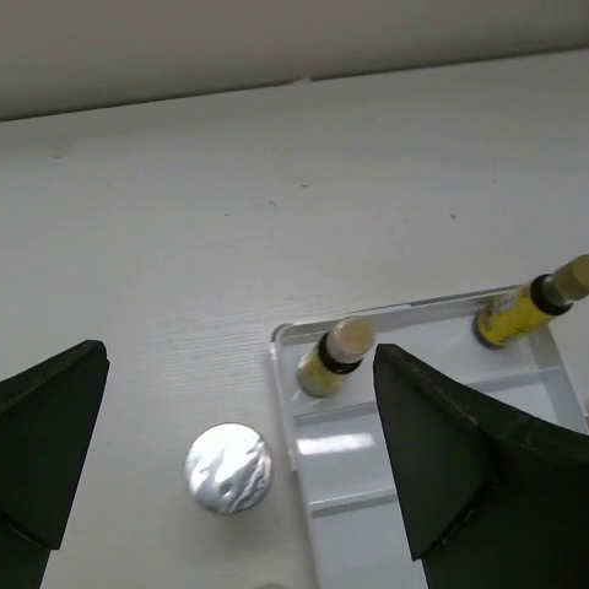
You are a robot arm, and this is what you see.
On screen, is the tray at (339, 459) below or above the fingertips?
Below.
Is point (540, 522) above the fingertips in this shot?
No.
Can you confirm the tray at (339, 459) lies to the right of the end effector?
Yes.
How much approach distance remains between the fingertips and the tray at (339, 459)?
Roughly 3.5 in.
